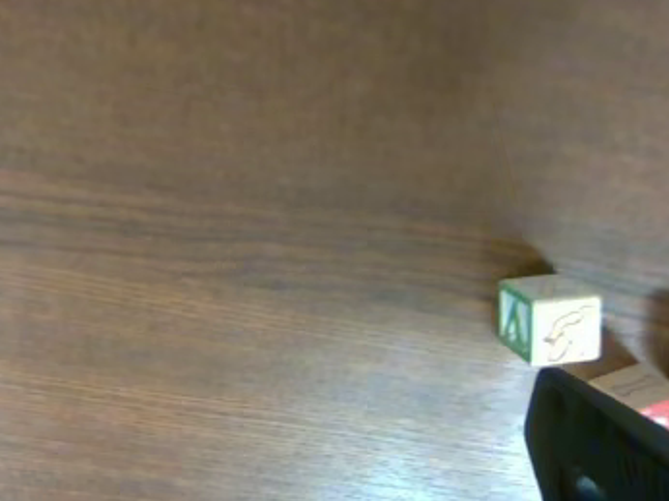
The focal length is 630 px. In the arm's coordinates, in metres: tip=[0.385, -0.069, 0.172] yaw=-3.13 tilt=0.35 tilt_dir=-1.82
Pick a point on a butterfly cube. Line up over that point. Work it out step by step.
Butterfly cube: at (546, 302)
Spot straight below the gripper: (203, 214)
Error right in the image: about 0.143 m
Error up in the image: about -0.034 m
Image right, in the arm's axes = (cos(yaw), sin(yaw)) = (cos(-3.13), sin(-3.13)) = (-1.000, -0.012)
Image up, in the arm's axes = (-sin(yaw), cos(yaw)) = (0.012, -1.000)
Move = error right * image right + error up * image up = 0.143 * (-1.000, -0.012) + (-0.034) * (0.012, -1.000) = (-0.143, 0.032) m
Target = tip + move = (0.385, -0.069) + (-0.143, 0.032) = (0.242, -0.037) m
Length of the move = sqrt((-0.143)^2 + 0.032^2) = 0.147 m
Already lined up (within 0.02 m)? 0.147 >= 0.02, so no
